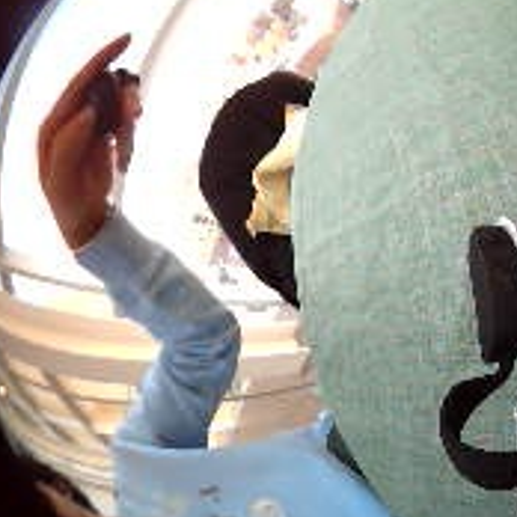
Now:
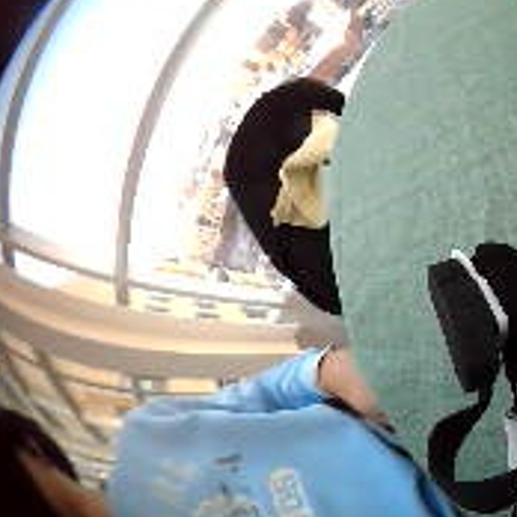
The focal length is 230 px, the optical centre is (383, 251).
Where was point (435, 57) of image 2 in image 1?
[407, 37]
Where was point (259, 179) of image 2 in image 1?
[235, 185]
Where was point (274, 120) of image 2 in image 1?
[249, 118]
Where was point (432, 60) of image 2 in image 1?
[403, 41]
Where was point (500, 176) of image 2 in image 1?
[488, 203]
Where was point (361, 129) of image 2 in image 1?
[325, 130]
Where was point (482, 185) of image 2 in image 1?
[463, 215]
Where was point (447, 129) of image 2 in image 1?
[418, 130]
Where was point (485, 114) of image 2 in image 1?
[469, 108]
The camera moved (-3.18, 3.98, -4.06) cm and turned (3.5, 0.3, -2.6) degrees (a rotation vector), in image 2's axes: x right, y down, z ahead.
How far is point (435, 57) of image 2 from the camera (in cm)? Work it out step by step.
In image 1: (407, 37)
Lens distortion: too large to triangulate
Depth by eye: about 22.3 cm
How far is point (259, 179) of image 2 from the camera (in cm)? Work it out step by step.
In image 1: (235, 185)
Lens distortion: too large to triangulate
Depth by eye: about 54.6 cm
